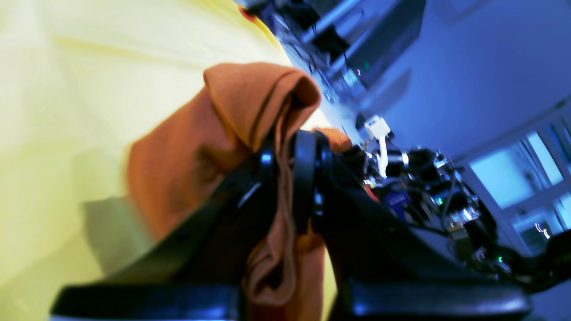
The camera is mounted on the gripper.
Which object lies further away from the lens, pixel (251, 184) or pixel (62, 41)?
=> pixel (62, 41)
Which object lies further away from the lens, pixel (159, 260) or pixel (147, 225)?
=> pixel (147, 225)
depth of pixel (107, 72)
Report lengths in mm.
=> 203
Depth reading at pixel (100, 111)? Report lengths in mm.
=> 179
